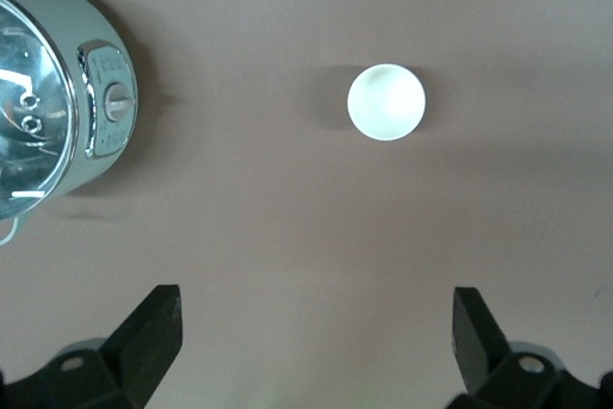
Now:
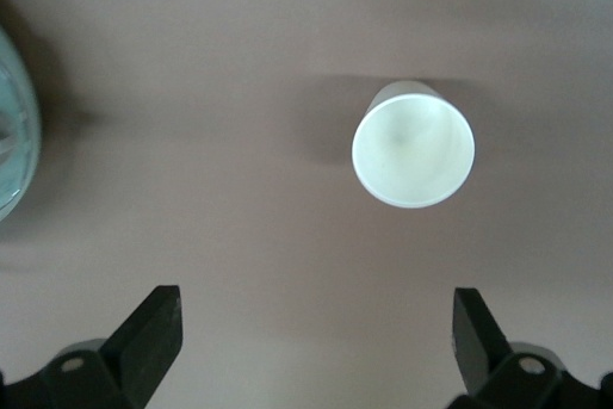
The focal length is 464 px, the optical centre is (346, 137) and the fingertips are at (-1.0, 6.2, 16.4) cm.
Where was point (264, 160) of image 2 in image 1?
[287, 127]
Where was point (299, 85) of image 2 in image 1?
[312, 72]
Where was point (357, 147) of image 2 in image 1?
[350, 103]
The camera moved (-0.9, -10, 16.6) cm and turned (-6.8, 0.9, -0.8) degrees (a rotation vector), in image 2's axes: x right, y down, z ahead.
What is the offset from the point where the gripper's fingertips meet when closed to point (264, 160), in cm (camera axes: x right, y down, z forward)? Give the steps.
In image 1: (287, 127)
Lens distortion: small
Without the rotation = (287, 127) rotated by (6.8, -0.9, 0.8) degrees = (279, 71)
Shift in y = 71 - 160 = -89 px
Pixels from centre = 71 - 137 = -66 px
Depth = (focal length * move down - pixels from centre * move ahead) / shift = (464 * (-10) - (-66) * 16.6) / (-89) = (-4640 - (-1095.6)) / (-89) = -3544.4 / (-89) = 39.8 cm
Right of the camera = (x - centre x) * depth / focal length = (264 - 346) * 39.8 / 464 = -7.0 cm
Down from the camera = (y - centre y) * depth / focal length = (160 - 137) * 39.8 / 464 = 2.0 cm
From the fingertips = (right, down, depth) - fingertips = (-7.0, 2.0, 39.8) - (-1.0, 6.2, 16.4) = (-6.0, -4.2, 23.4) cm
Would the fingertips close on that exact spot? no
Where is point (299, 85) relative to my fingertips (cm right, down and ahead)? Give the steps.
In image 1: (312, 72)
Lens distortion: small
Without the rotation = (312, 72) rotated by (6.8, -0.9, 0.8) degrees = (305, 14)
Shift in y = 14 - 85 = -71 px
Pixels from centre = 14 - 137 = -123 px
Depth = (focal length * move down - pixels from centre * move ahead) / shift = (464 * (-10) - (-123) * 16.6) / (-71) = (-4640 - (-2041.8)) / (-71) = -2598.2 / (-71) = 36.6 cm
Right of the camera = (x - centre x) * depth / focal length = (299 - 346) * 36.6 / 464 = -3.7 cm
Down from the camera = (y - centre y) * depth / focal length = (85 - 137) * 36.6 / 464 = -4.1 cm
From the fingertips = (right, down, depth) - fingertips = (-3.7, -4.1, 36.6) - (-1.0, 6.2, 16.4) = (-2.7, -10.3, 20.2) cm
Would the fingertips close on that exact spot? no
